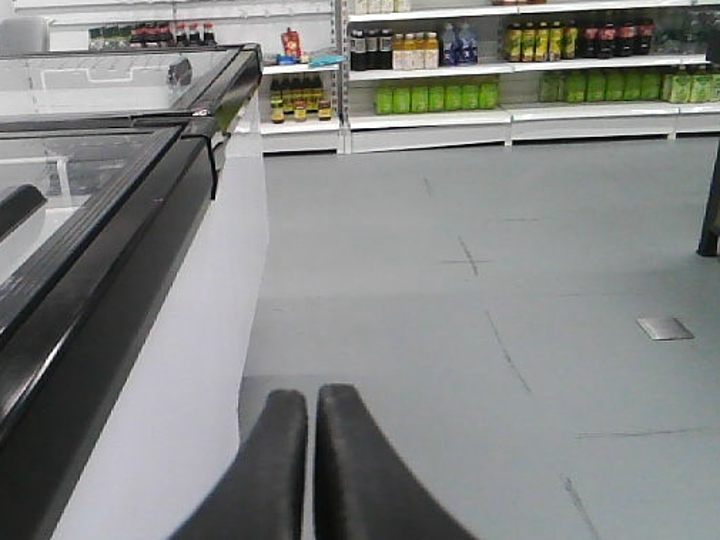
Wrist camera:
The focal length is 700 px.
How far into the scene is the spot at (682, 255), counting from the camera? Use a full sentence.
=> From where the picture was taken, the spot at (682, 255) is about 2.56 m away.
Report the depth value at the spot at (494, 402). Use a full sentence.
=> In camera coordinates, the spot at (494, 402) has a depth of 1.77 m.
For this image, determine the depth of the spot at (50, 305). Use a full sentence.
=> The spot at (50, 305) sits 0.42 m from the camera.
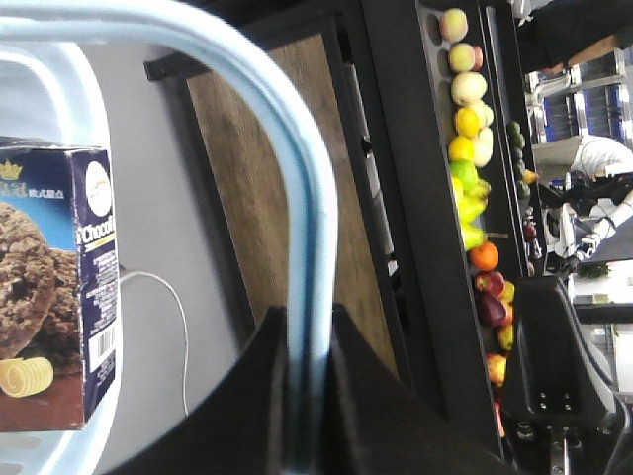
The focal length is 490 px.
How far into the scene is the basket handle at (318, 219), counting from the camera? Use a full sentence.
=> From where the picture was taken, the basket handle at (318, 219) is about 0.09 m away.
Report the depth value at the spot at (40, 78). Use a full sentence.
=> In camera coordinates, the spot at (40, 78) has a depth of 0.22 m.
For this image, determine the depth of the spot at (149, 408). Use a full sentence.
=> The spot at (149, 408) sits 1.23 m from the camera.
